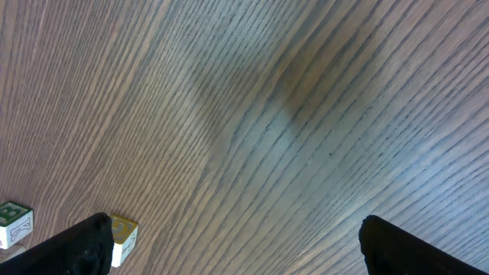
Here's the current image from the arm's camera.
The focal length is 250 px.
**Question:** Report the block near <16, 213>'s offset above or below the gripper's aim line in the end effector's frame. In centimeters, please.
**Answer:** 10.9 down

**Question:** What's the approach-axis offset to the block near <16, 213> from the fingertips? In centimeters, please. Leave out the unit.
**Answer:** 12.7

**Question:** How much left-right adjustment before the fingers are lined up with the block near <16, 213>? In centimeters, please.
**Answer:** 23.8 left

